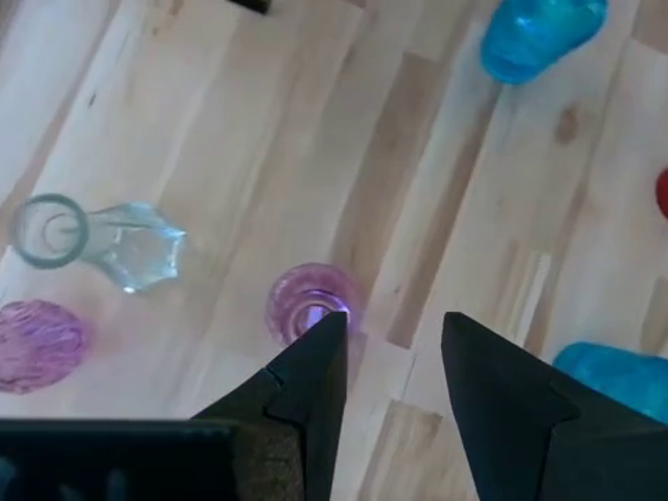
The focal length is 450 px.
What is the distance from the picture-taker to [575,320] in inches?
14.17

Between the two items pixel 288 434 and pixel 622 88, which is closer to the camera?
pixel 288 434

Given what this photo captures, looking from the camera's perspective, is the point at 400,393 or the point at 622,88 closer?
the point at 400,393

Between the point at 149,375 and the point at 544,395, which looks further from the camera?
the point at 149,375

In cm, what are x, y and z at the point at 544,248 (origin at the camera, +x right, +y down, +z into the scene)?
(17.5, -0.2, 36.4)

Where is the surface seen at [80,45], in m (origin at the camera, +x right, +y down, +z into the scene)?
(-0.196, -0.159, 0.359)

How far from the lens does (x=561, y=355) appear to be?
1.160 ft

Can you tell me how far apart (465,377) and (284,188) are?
0.29 metres

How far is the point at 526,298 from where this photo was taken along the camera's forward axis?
1.180ft

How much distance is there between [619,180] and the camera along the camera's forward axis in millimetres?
371

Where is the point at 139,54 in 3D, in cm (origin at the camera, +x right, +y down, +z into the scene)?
(-15.1, -15.3, 36.1)

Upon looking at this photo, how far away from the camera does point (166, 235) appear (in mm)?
350

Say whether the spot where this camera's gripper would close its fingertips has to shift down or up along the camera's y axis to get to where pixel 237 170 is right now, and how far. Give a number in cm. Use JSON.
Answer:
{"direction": "up", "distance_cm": 8.2}

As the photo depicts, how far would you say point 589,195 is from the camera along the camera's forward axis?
0.37 metres

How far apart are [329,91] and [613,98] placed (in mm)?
246

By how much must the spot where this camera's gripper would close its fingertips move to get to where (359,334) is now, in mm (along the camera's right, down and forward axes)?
(4, 46, 244)

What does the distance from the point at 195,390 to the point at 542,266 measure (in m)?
0.29

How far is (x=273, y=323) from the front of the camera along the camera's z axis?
1.142 ft

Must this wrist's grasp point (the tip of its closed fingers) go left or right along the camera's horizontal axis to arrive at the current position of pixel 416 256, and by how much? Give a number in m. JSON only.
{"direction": "right", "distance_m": 0.050}

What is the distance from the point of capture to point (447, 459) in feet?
1.14

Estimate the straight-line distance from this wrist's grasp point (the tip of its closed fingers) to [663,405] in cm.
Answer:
24.9

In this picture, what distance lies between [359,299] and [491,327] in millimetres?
110

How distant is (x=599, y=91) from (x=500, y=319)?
0.22 meters

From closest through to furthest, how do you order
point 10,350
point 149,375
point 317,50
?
point 10,350 → point 149,375 → point 317,50

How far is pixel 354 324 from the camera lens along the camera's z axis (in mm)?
349

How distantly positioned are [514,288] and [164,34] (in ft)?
1.13

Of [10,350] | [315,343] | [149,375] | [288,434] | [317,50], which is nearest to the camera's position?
[288,434]
